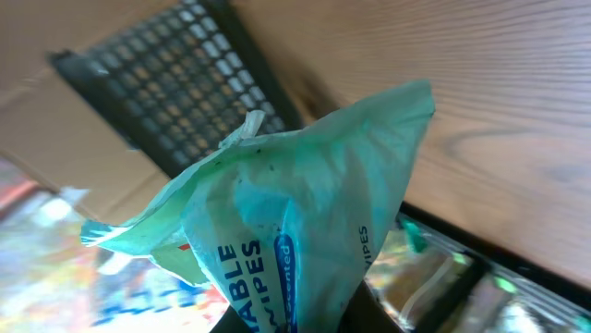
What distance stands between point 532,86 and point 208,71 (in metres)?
0.444

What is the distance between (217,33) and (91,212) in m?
0.688

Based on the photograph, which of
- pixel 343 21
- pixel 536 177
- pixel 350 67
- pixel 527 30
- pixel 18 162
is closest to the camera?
pixel 527 30

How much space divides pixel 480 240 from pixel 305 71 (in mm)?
341

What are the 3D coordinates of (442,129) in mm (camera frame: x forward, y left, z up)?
(304, -153, 37)

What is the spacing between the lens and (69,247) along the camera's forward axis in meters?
0.860

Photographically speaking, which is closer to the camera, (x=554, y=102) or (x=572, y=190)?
(x=554, y=102)

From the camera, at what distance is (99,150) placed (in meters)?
0.837

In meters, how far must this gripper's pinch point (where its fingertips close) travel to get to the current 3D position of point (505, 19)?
0.206

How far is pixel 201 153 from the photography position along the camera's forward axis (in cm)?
53.1

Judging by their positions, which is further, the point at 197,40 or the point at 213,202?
the point at 197,40

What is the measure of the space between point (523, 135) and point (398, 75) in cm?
12.1

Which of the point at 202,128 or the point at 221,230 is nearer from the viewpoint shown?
the point at 221,230

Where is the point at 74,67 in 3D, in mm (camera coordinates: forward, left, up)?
(415, 306, 137)

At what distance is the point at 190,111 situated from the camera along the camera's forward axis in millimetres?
507

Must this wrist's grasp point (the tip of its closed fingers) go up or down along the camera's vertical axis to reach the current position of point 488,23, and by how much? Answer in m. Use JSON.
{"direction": "up", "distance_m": 0.129}

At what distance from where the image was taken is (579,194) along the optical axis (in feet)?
0.759

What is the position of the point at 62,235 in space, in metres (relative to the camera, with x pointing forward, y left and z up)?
(0.847, 0.658, -0.201)

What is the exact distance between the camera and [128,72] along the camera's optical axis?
17.72 inches

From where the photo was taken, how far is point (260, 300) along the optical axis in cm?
6.2

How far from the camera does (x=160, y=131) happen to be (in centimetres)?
48.8

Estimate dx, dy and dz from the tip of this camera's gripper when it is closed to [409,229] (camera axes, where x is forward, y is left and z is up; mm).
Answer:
(435, -207, -80)

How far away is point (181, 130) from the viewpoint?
506 mm

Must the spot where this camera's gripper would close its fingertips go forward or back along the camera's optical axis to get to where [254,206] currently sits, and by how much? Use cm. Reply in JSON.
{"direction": "back", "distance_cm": 2.4}

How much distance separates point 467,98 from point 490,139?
0.044 metres

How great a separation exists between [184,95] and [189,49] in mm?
75

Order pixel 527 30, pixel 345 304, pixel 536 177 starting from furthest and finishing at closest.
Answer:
pixel 536 177, pixel 527 30, pixel 345 304
